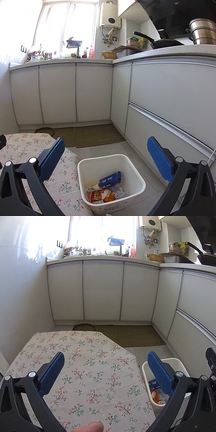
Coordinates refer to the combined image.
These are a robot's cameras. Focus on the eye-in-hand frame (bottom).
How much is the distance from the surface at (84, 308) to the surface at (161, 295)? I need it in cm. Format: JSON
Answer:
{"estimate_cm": 83.8}
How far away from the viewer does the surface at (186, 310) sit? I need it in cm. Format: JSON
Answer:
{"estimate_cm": 59.3}
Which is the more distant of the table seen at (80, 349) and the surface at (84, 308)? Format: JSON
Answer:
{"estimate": "surface at (84, 308)"}
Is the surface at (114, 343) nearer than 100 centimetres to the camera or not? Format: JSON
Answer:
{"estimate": true}
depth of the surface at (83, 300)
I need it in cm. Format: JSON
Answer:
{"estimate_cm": 103.8}
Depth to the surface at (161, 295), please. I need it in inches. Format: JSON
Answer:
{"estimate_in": 36.9}
